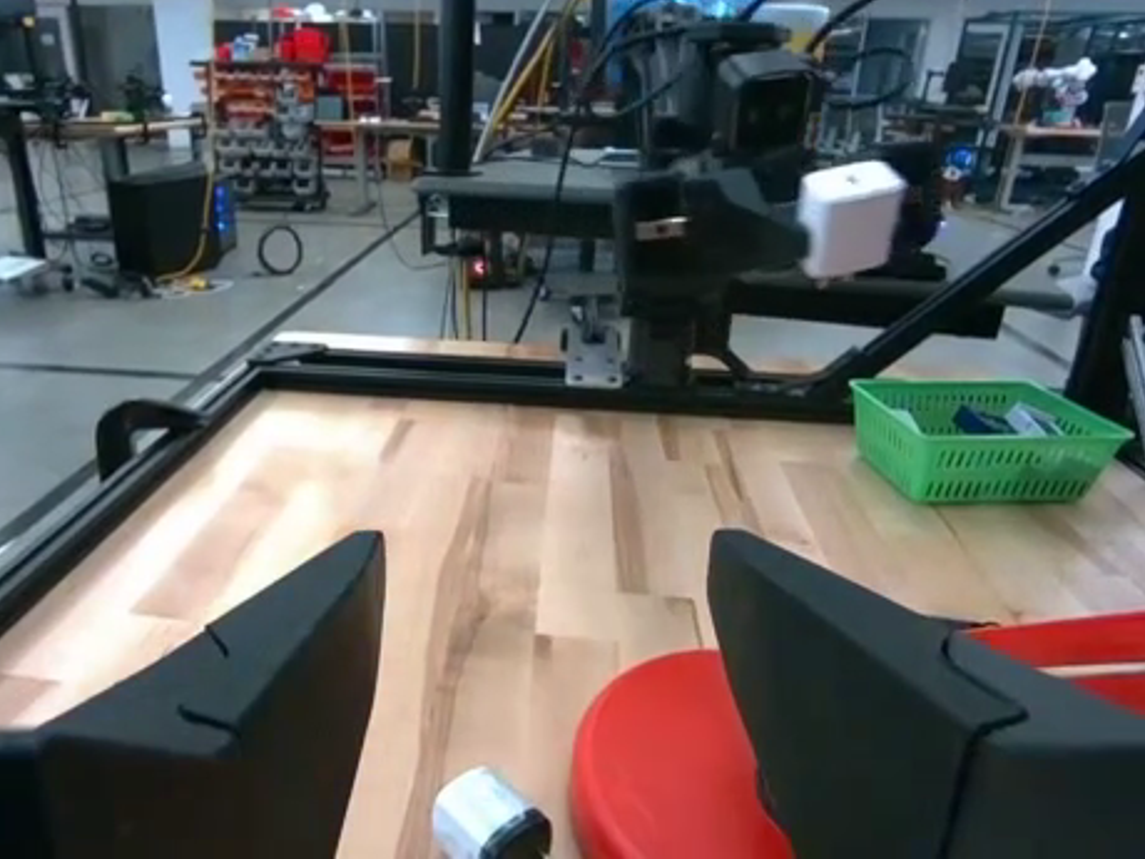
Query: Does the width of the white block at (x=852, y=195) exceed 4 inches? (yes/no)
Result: No
